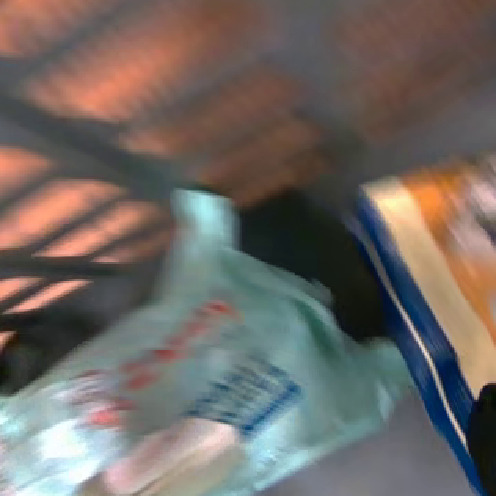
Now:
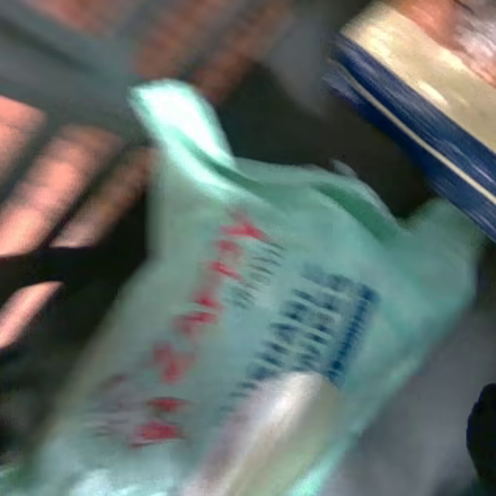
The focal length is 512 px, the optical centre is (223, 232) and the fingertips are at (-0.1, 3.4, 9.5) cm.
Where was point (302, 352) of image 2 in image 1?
[225, 410]
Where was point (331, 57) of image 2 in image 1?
[350, 202]
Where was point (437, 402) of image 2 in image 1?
[329, 492]
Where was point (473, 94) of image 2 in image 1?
[439, 277]
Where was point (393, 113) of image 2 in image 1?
[379, 263]
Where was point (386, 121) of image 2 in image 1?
[372, 267]
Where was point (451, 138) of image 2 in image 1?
[414, 301]
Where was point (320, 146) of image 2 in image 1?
[319, 264]
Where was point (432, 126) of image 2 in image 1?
[404, 286]
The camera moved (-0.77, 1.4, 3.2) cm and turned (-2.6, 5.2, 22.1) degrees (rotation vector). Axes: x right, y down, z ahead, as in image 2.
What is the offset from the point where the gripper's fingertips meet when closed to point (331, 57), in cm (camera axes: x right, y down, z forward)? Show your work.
Match in image 1: (350, 202)
Lens distortion: small
Without the rotation = (350, 202) rotated by (2.6, -5.2, -22.1) degrees = (279, 143)
Shift in y = 143 - 57 = 86 px
Pixels from centre = 143 - 232 = -89 px
Depth = (focal length × move down - pixels from centre × move ahead) / shift = (512 × 1.4 - (-89) × 3.2) / 86 = (716.8 - (-284.8)) / 86 = 1001.6 / 86 = 11.6 cm
Right of the camera = (x - centre x) × depth / focal length = (331 - 223) × 11.6 / 512 = 2.4 cm
Down from the camera = (y - centre y) × depth / focal length = (57 - 232) × 11.6 / 512 = -4.0 cm
From the fingertips = (right, down, depth) - fingertips = (2.4, -4.0, 11.6) - (-0.1, 3.4, 9.5) = (2.5, -7.4, 2.1) cm
If I closed now, would that point be between the fingertips? no
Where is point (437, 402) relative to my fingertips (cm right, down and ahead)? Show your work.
Match in image 1: (329, 492)
Lens distortion: small
Without the rotation = (329, 492) rotated by (2.6, -5.2, -22.1) degrees = (362, 411)
Shift in x = 362 - 437 = -75 px
Pixels from centre = 362 - 223 = 139 px
Depth = (focal length × move right - pixels from centre × move ahead) / shift = (512 × (-0.77) - 139 × 3.2) / (-75) = (-394.24 - 444.8) / (-75) = -839.04 / (-75) = 11.2 cm
Right of the camera = (x - centre x) × depth / focal length = (437 - 223) × 11.2 / 512 = 4.7 cm
Down from the camera = (y - centre y) × depth / focal length = (402 - 232) × 11.2 / 512 = 3.7 cm
From the fingertips = (right, down, depth) - fingertips = (4.7, 3.7, 11.2) - (-0.1, 3.4, 9.5) = (4.8, 0.3, 1.7) cm
If I closed now, would that point be between the fingertips? maybe
